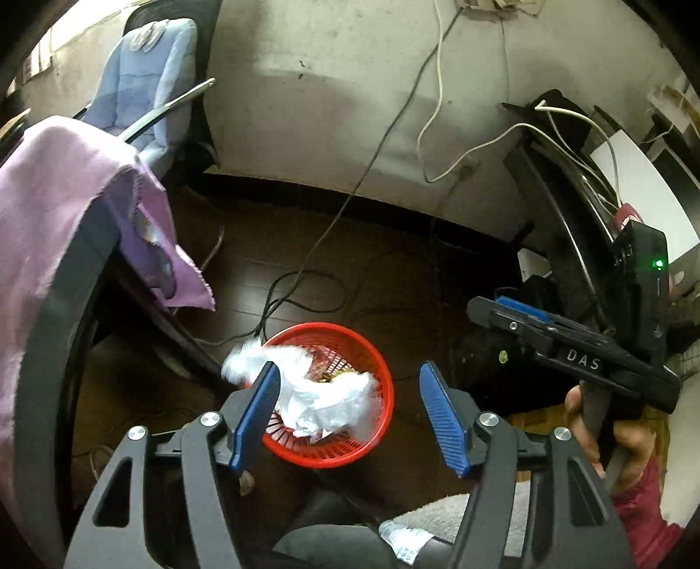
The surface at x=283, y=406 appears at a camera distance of 39.4 centimetres.
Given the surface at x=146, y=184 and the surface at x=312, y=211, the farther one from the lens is the surface at x=312, y=211.
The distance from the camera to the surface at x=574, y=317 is 36.4 centimetres.
